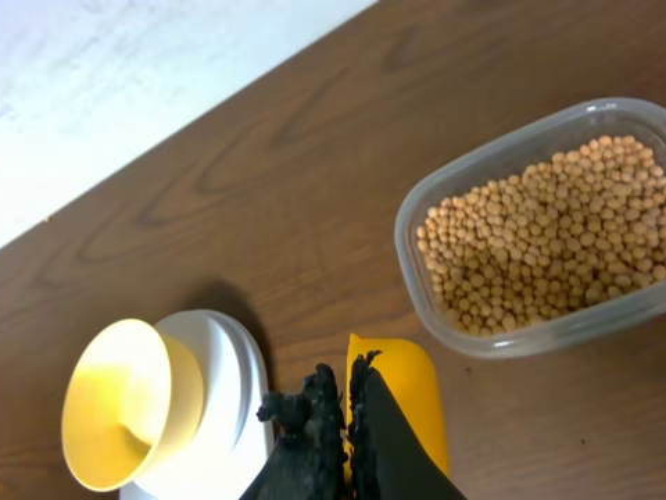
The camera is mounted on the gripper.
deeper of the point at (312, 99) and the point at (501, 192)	the point at (312, 99)
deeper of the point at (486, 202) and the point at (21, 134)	the point at (21, 134)
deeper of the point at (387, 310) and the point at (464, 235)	the point at (387, 310)
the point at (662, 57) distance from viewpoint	12.4 inches
